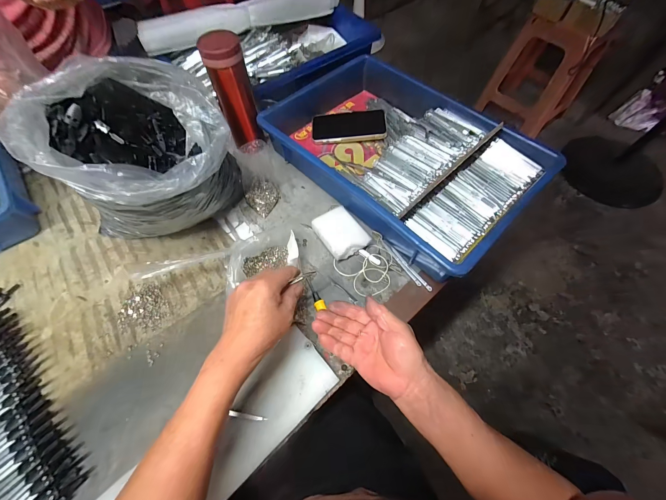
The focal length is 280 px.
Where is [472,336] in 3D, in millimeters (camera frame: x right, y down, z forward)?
(488, 301, 975)

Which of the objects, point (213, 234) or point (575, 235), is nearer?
point (213, 234)

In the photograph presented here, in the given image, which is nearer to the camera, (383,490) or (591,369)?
(383,490)

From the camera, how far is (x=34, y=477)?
0.30 m

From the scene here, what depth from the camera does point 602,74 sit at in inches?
50.68

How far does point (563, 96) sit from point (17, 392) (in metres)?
1.84

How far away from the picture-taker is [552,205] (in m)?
1.17

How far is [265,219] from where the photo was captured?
0.48m

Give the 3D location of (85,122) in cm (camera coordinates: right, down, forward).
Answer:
(-27.5, -14.1, 31.1)

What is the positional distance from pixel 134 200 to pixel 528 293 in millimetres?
1233

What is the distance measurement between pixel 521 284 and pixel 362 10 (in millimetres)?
1619

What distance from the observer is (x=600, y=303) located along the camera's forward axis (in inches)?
40.51

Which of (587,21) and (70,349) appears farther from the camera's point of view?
(587,21)

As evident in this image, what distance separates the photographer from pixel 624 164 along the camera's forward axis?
120.6 centimetres

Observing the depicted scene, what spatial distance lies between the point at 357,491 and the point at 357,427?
8.2 centimetres

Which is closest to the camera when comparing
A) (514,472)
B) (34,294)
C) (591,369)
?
(514,472)

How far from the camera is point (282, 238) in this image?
1.445ft

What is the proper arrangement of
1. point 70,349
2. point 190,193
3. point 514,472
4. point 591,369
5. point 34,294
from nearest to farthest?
point 514,472 < point 190,193 < point 70,349 < point 34,294 < point 591,369

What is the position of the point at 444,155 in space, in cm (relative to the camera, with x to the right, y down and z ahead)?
(18.6, -15.8, 46.7)

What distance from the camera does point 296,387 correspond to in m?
0.34

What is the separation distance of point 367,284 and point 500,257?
0.91 meters

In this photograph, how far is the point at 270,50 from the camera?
558mm

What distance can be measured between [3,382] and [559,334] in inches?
52.83
